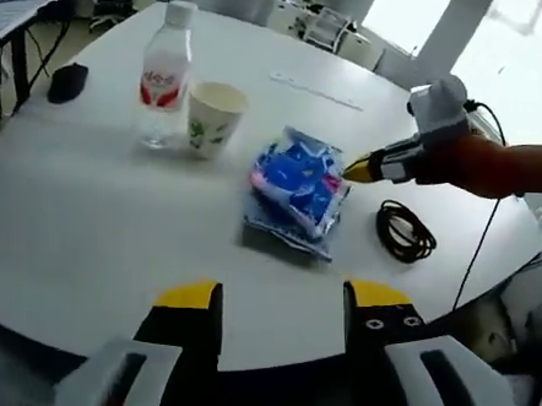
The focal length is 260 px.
<question>What is the longest dimension of the paper cup? Roughly is fine. Tell me briefly.</question>
<answer>I make the paper cup about 9 cm.</answer>
<question>Estimate, in the real 3D scene, the distance from the paper cup @ (220, 112) to the blue plastic packet @ (296, 173). Roughly is fine. Tell me briefly.</question>
<answer>~12 cm</answer>
<question>Say which is nearer to the lens: the blue plastic packet @ (296, 173) or the paper cup. Tell me briefly.</question>
<answer>Pretty sure it's the paper cup.</answer>
